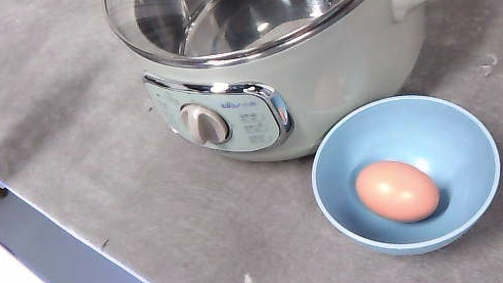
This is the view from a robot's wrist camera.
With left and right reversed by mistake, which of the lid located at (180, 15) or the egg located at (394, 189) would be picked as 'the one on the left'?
The egg
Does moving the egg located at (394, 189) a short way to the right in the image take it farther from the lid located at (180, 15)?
Yes
